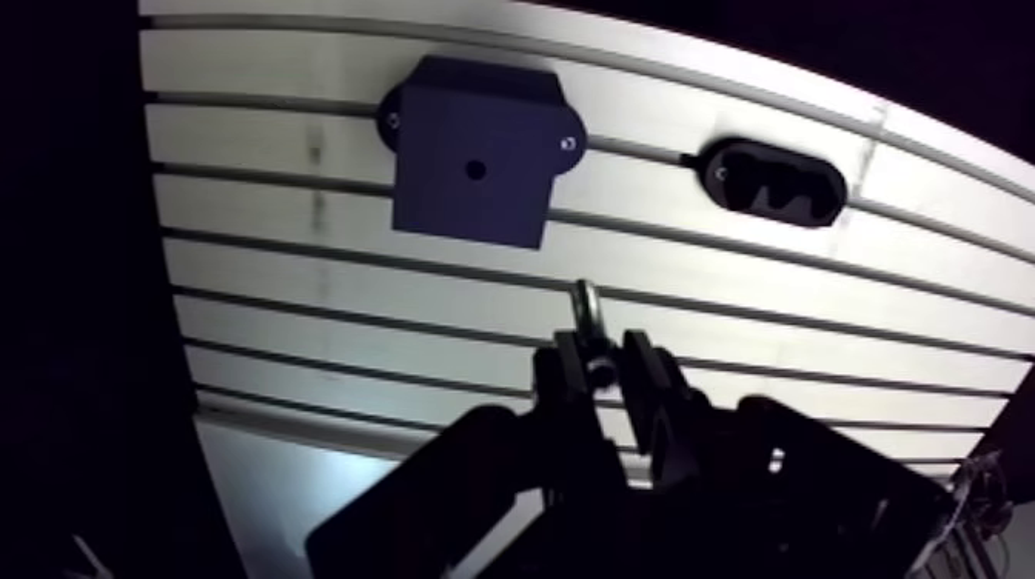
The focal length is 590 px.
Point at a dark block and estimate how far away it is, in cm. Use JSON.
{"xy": [468, 193], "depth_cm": 27.7}
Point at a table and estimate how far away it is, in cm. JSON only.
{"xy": [863, 316], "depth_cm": 39.0}
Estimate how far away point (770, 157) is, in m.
0.319
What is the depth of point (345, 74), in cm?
31.2
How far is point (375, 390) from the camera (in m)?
0.447
